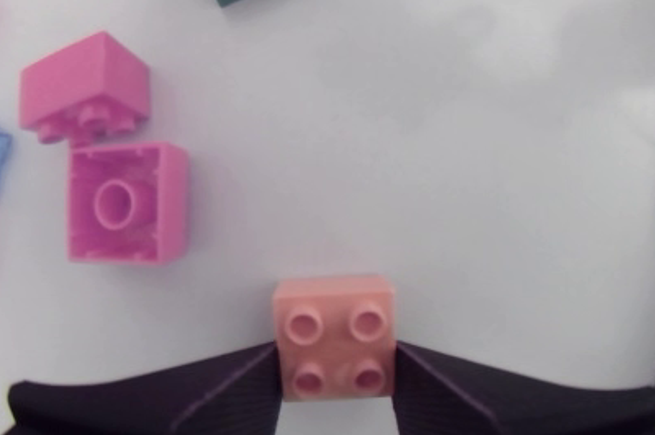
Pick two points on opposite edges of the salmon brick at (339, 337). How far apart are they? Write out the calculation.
Actual size ≈ 2.9 cm
Edge pixels: (275, 340), (393, 335)
Size in the image = √((393 − 275)² + (340 − 335)²) = 118 px
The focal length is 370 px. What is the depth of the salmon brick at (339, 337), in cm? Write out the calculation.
Distance from the camera = focal length × actual size / size in the image = 370 × 2.9 / 118 = 9.1 cm
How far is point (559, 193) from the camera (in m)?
0.11
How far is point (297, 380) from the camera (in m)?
0.09
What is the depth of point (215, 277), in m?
0.11
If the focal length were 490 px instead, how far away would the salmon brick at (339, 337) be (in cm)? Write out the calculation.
Distance from the camera = focal length × actual size / size in the image = 490 × 2.9 / 118 = 12.0 cm
